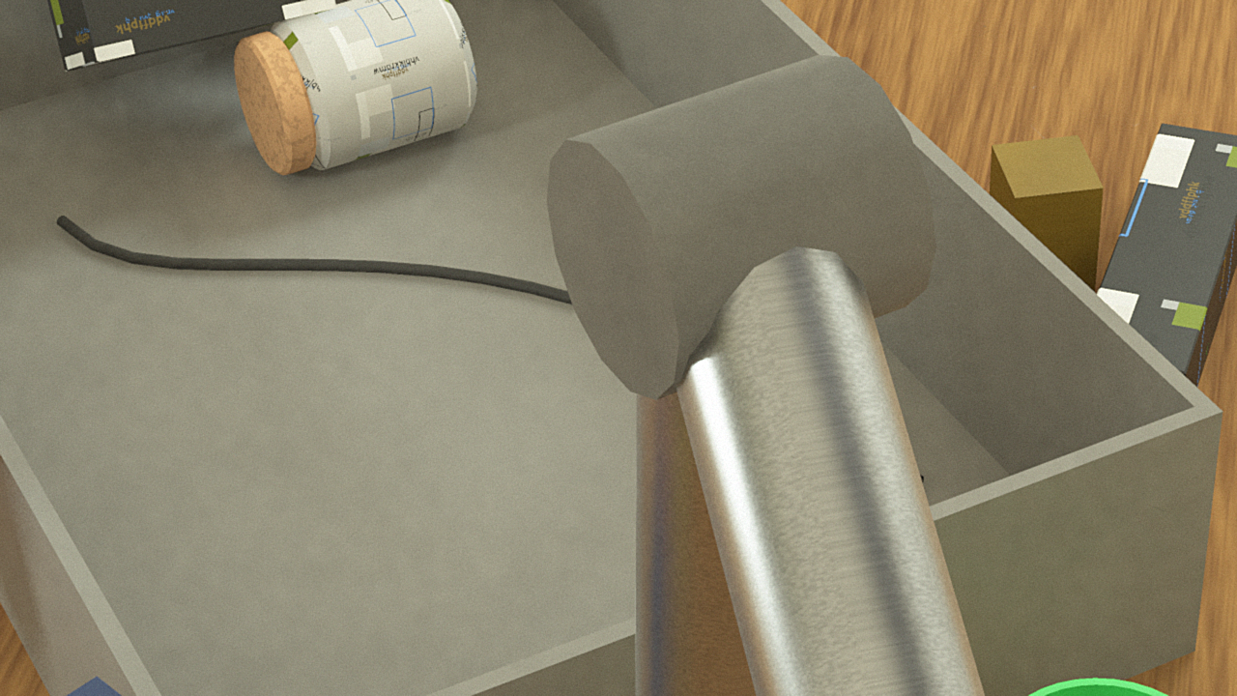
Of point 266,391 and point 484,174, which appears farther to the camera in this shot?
point 484,174

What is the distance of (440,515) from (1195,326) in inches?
12.80

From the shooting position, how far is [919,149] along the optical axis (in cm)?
127.3

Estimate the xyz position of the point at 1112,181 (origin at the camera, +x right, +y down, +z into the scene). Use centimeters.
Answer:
(23.1, -7.8, 145.8)

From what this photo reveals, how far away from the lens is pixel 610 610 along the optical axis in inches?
48.54

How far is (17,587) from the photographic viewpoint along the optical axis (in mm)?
1198

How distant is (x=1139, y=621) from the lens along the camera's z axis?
46.52 inches

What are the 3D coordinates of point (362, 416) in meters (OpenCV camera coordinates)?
(-0.109, 0.029, 1.333)

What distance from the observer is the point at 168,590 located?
1250 mm

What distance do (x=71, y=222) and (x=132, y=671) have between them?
440 millimetres

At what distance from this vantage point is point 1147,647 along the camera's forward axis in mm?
1193

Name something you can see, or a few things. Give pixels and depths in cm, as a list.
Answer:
- jar (355, 81): 143.7 cm

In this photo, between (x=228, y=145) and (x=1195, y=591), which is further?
(x=228, y=145)

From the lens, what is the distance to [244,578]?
1254 mm

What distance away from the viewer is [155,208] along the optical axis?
1459mm

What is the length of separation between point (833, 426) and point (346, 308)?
0.756m

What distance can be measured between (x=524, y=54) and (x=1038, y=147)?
0.984 ft

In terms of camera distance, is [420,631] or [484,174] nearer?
[420,631]
